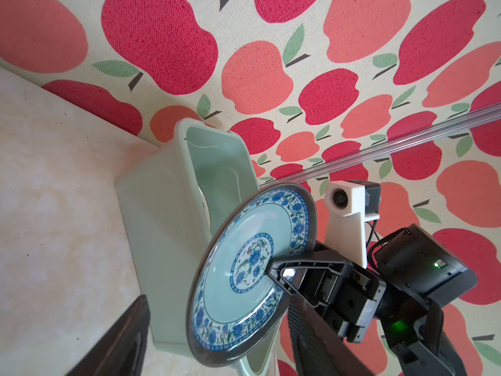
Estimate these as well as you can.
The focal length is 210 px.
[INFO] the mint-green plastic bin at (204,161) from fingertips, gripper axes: Left by 31 mm, down by 95 mm and forward by 421 mm
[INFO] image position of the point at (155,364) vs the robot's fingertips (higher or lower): Lower
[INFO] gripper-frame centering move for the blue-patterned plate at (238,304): Right by 18 mm and down by 85 mm
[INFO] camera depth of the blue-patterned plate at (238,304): 186 mm
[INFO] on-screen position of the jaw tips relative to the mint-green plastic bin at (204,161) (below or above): Below
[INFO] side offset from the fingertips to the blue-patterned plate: Right by 18 mm
